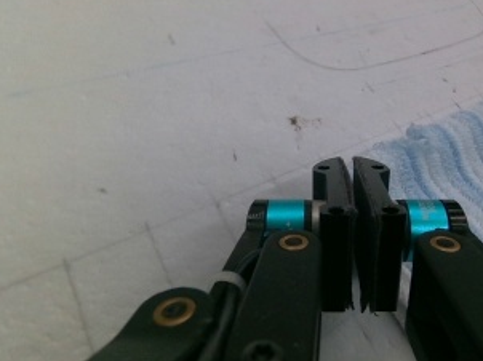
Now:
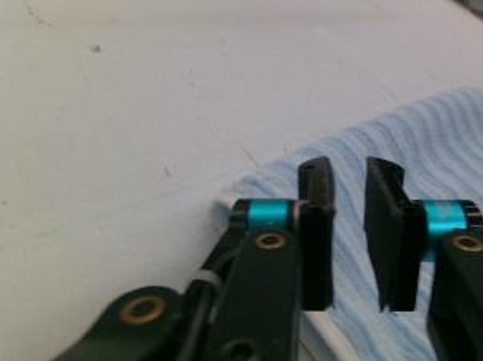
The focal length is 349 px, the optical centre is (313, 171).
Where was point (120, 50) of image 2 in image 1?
out of view
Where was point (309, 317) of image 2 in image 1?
hidden
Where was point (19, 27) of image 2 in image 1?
out of view
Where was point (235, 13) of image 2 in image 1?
out of view
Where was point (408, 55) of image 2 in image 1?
out of view
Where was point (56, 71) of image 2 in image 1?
out of view
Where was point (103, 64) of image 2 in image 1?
out of view
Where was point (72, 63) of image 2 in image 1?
out of view
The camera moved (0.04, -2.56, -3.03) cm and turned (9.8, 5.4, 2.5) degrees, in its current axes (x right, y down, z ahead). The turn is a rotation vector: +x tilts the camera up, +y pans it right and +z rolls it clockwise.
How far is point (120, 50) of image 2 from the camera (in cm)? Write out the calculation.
Match in image 1: out of view, so can't triangulate
Estimated depth: about 21.2 cm
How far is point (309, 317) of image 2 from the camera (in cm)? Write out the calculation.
Match in image 1: hidden, so can't triangulate
Estimated depth: about 12.0 cm
